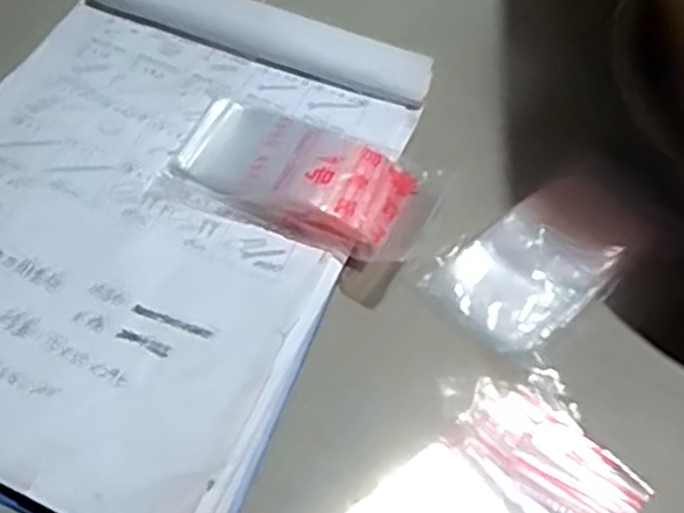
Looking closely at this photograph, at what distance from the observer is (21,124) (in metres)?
0.416

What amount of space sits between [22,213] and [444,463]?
9.04 inches

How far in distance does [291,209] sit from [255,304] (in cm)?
5.1

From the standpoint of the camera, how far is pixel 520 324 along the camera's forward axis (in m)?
0.398

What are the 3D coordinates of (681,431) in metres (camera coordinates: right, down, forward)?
(0.150, 0.078, 0.402)

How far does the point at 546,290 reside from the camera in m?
0.404

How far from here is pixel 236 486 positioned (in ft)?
1.106

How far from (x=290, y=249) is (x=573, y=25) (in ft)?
0.837

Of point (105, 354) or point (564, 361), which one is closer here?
point (105, 354)

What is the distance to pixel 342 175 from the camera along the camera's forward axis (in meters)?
0.406

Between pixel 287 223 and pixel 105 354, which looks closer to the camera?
pixel 105 354

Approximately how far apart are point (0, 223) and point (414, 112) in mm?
232

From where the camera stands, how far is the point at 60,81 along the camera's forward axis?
442mm

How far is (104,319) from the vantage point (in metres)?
0.367

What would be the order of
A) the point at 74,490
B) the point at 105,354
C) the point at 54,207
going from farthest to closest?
the point at 54,207 → the point at 105,354 → the point at 74,490

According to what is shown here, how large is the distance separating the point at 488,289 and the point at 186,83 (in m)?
0.198

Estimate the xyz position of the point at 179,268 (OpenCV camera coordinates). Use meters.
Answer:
(-0.079, 0.006, 0.390)

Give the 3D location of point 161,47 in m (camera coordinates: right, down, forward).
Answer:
(-0.106, -0.123, 0.467)

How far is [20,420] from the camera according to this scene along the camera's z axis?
33.4 centimetres

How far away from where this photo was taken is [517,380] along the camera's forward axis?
385 mm

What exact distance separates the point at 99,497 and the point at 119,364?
6.0 cm

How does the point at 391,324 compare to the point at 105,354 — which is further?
the point at 391,324

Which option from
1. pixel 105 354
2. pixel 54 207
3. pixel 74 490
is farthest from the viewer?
pixel 54 207
